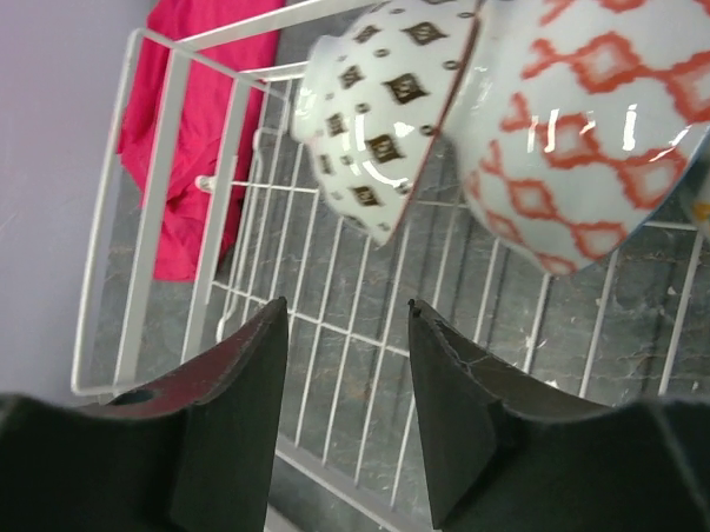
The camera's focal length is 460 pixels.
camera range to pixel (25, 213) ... 0.62 m.
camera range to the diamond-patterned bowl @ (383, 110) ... 0.16 m.
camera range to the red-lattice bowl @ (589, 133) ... 0.12 m.
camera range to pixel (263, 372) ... 0.11 m.
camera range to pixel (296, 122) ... 0.20 m.
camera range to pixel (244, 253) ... 0.43 m.
